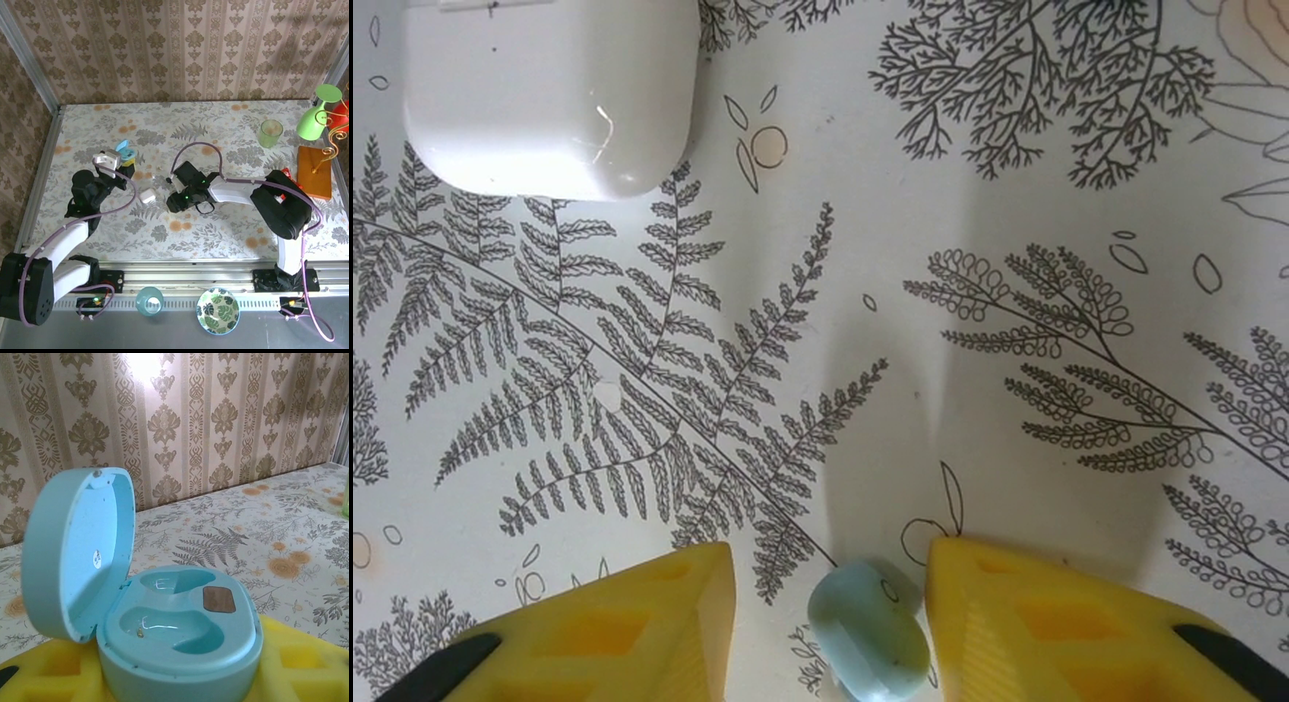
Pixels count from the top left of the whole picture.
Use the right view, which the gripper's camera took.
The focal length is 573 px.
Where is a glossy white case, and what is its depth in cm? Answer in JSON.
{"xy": [550, 95], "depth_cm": 9.2}
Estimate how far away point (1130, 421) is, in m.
0.083
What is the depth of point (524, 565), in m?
0.124
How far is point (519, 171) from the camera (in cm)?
9.9
